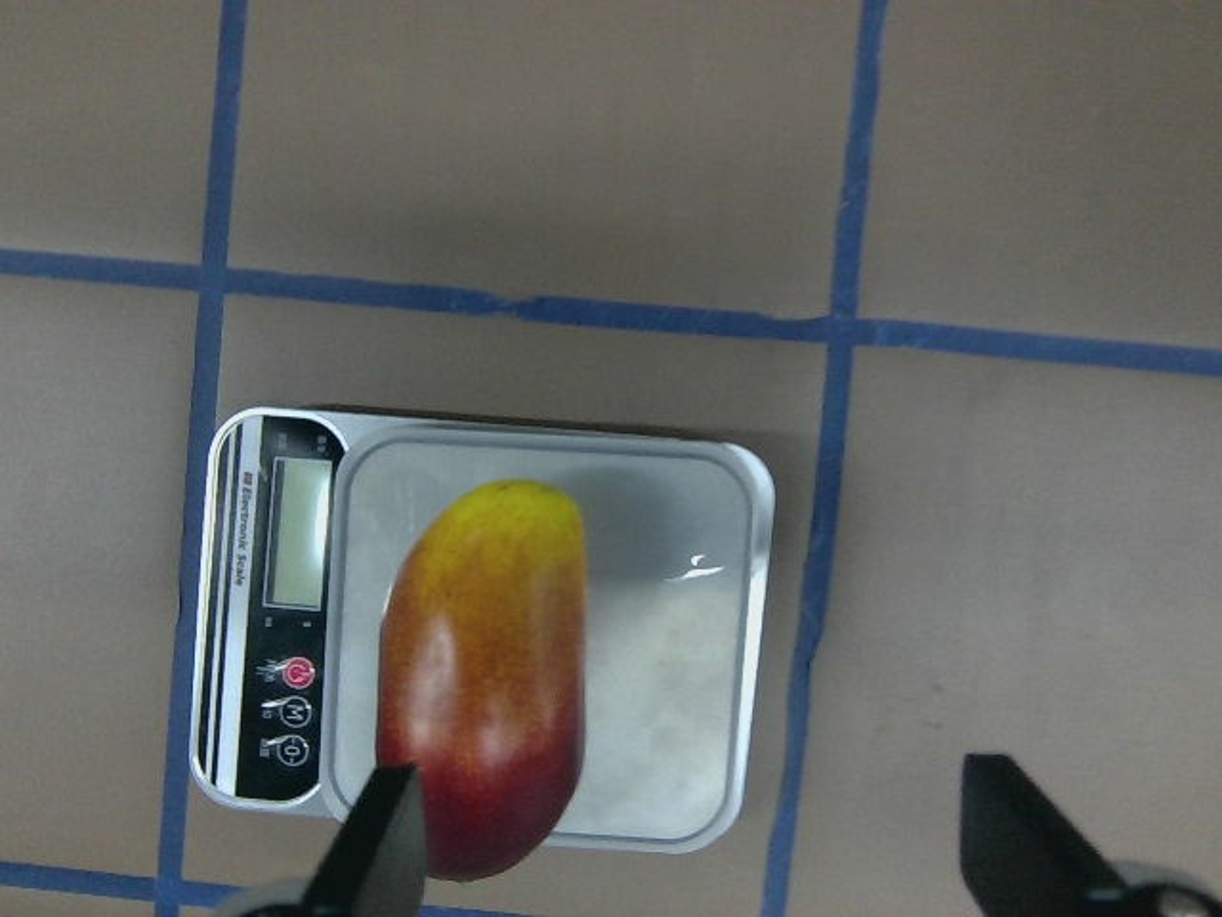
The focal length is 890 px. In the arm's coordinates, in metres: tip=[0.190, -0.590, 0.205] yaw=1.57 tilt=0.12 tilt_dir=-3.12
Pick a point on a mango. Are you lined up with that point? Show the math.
Mango: pixel (482, 663)
Spot straight below the gripper: (656, 626)
Gap right in the image: about -0.051 m
Gap up in the image: about 0.003 m
Image right, in the arm's axes = (cos(yaw), sin(yaw)) = (cos(1.57), sin(1.57)) = (0.001, 1.000)
Image up, in the arm's axes = (-sin(yaw), cos(yaw)) = (-1.000, 0.001)
Move = gap right * image right + gap up * image up = -0.051 * (0.001, 1.000) + 0.003 * (-1.000, 0.001) = (-0.003, -0.051) m
Target = tip + move = (0.190, -0.590) + (-0.003, -0.051) = (0.187, -0.641) m
Distance to move = sqrt((-0.003)^2 + (-0.051)^2) = 0.051 m
Lined up (within 0.02 m)? 0.051 >= 0.02, so no
